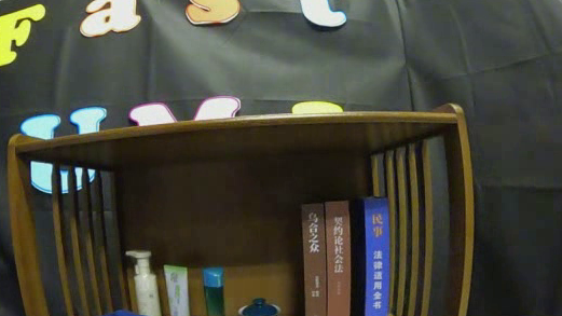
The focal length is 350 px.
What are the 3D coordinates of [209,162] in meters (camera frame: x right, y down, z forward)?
(-0.145, 0.008, 0.715)

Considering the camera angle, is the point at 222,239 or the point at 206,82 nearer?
the point at 222,239

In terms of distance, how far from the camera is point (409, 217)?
1.853 ft

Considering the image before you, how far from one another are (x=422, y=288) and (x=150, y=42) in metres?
1.208

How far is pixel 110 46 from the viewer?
115.5 centimetres

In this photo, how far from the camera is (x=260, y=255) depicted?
0.685 m

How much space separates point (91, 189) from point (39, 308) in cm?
31.6

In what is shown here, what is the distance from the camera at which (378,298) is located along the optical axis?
0.506 meters

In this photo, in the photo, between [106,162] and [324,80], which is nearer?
[106,162]

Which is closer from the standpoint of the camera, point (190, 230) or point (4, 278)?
point (190, 230)

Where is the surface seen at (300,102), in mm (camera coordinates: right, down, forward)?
(66, -208, 1147)

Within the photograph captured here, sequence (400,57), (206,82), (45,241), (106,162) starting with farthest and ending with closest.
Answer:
1. (400,57)
2. (206,82)
3. (45,241)
4. (106,162)

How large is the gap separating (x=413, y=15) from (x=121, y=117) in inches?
47.70

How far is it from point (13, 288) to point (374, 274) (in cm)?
119.5

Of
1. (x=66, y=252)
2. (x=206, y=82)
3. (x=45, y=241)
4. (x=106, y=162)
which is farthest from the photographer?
(x=206, y=82)

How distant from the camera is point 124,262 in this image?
2.116 feet

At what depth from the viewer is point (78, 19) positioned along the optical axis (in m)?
1.181

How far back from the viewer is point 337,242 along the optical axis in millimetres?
538

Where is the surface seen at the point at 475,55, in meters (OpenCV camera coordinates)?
(0.637, -0.410, 0.986)

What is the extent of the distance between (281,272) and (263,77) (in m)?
0.752

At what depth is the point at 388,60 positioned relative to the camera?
1.255 metres

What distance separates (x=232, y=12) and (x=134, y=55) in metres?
0.412

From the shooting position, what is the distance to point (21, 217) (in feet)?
1.114
